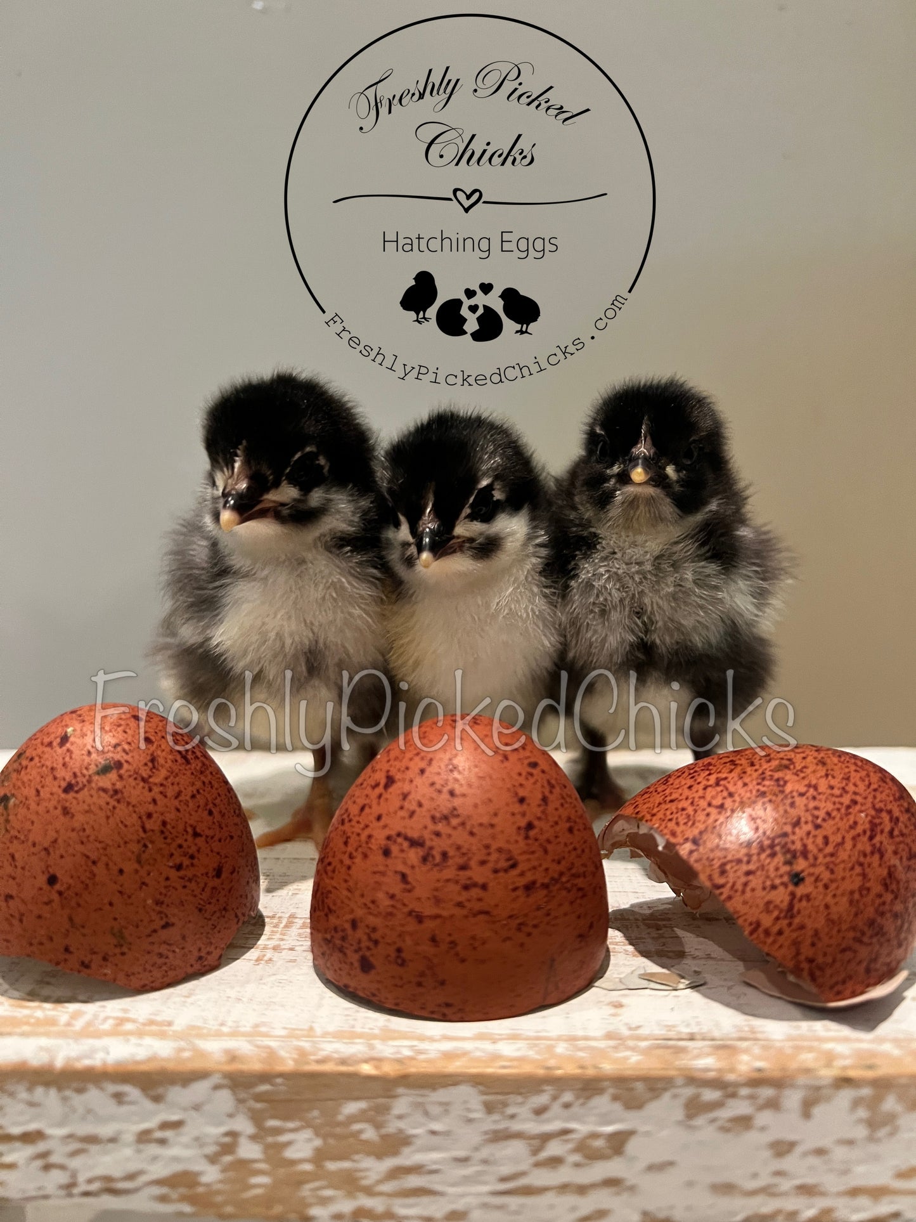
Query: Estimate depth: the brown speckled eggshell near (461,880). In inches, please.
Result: Maybe 8in.
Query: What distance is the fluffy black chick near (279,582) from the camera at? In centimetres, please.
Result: Depth: 25cm.
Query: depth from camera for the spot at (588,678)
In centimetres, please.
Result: Looks like 26cm.
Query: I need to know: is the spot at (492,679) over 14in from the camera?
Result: No
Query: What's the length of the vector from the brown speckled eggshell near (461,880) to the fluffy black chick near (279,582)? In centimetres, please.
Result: Around 8cm, point to point.
